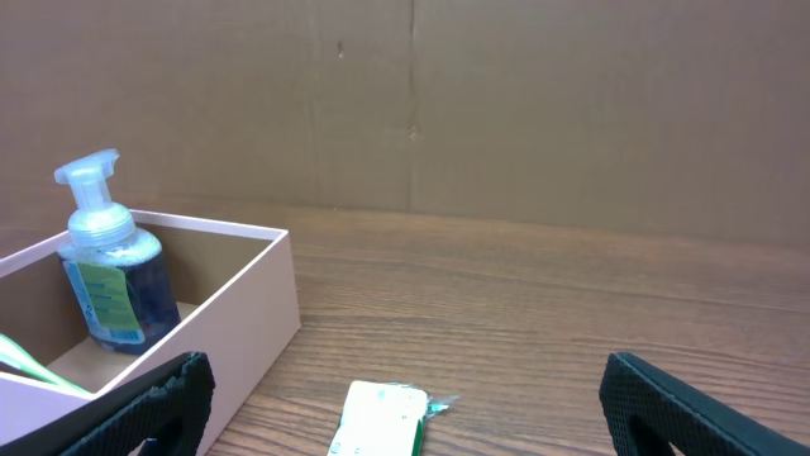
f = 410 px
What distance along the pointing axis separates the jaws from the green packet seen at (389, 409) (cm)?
Around 13.1cm.
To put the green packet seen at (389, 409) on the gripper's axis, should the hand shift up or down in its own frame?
Down.
